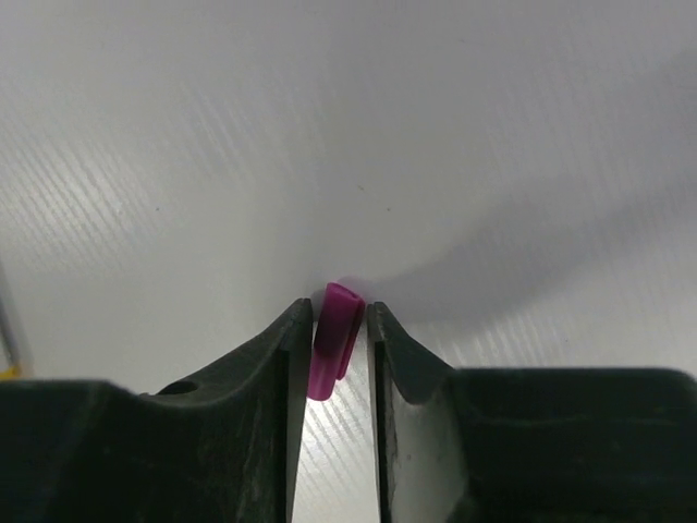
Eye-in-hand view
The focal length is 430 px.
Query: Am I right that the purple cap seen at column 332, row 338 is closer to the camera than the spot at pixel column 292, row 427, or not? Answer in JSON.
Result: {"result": false}
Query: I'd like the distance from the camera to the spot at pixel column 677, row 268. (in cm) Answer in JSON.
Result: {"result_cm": 14.4}
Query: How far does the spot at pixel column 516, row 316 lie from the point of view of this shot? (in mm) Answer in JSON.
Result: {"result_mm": 150}
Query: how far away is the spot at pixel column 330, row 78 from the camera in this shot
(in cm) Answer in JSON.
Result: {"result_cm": 13.3}
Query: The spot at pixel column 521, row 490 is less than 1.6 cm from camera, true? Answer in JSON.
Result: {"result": false}
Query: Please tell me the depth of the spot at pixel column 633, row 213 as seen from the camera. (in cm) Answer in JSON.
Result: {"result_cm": 14.0}
